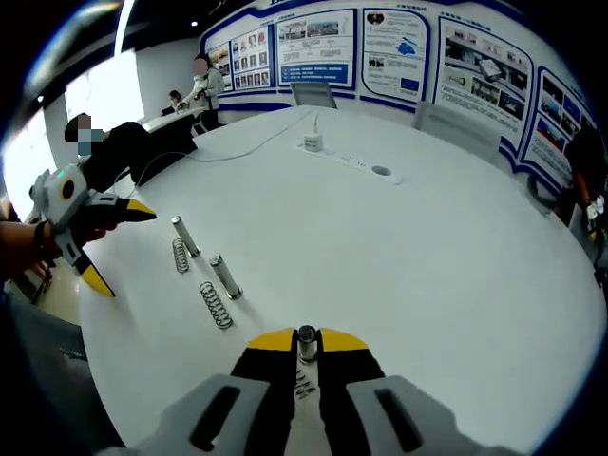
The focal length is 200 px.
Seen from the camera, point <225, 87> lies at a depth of 2.80 m.
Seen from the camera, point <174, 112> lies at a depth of 1.99 m.
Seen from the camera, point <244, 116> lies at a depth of 2.98 m.
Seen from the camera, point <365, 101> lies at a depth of 1.71 m.
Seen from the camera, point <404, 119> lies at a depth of 1.59 m.
